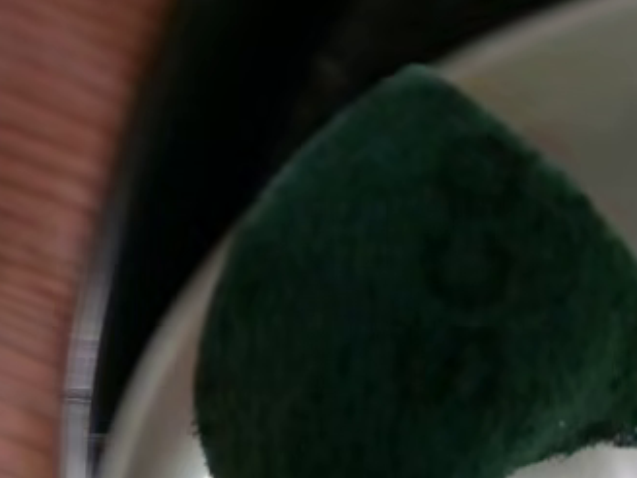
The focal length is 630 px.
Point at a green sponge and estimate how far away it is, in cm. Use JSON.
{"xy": [437, 348], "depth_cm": 6.8}
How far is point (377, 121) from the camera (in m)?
0.07
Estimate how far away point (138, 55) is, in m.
0.10
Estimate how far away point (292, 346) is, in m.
0.07
